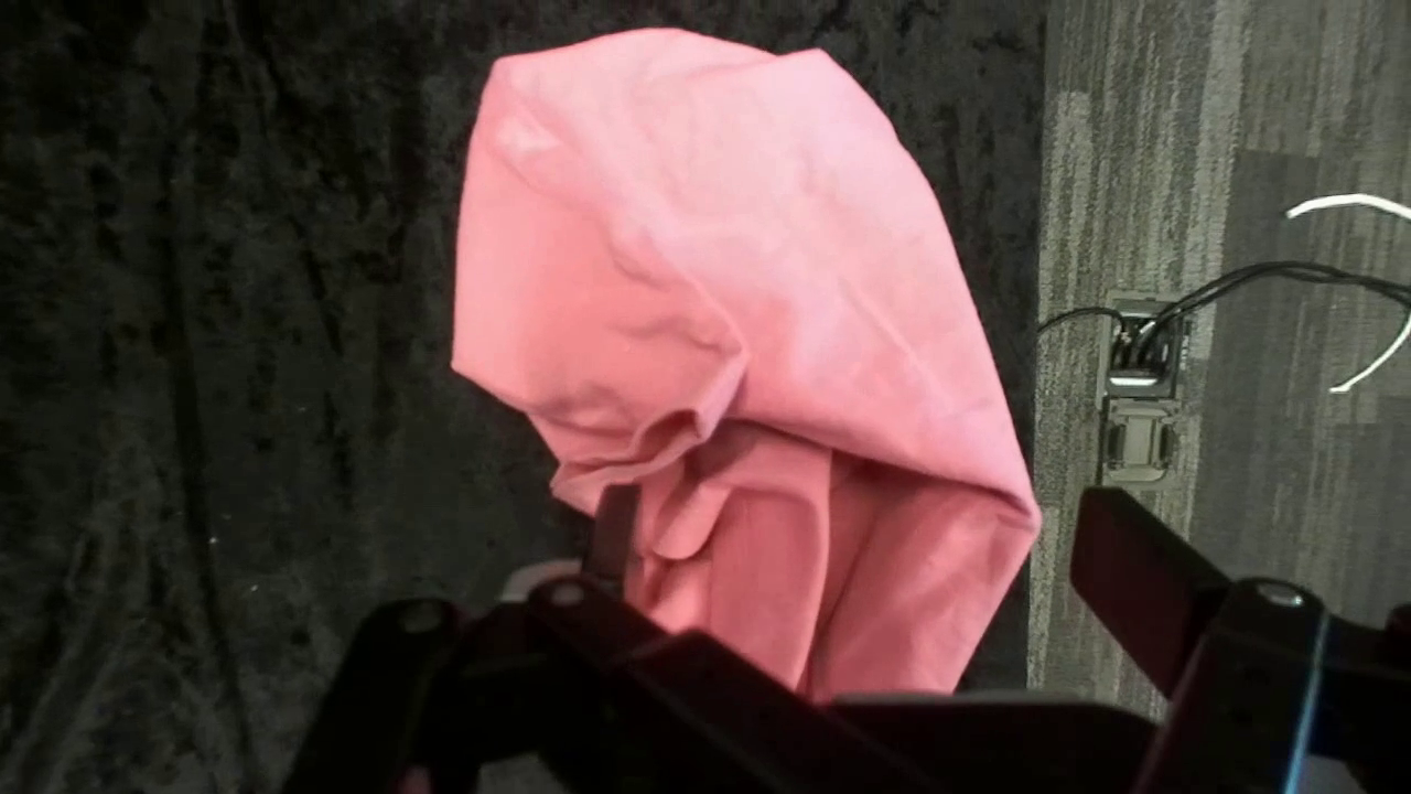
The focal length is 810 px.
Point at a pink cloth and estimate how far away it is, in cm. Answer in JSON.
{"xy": [729, 244], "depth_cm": 21.6}
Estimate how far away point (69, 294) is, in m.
0.23
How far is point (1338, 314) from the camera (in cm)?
117.6
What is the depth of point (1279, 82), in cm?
107.6
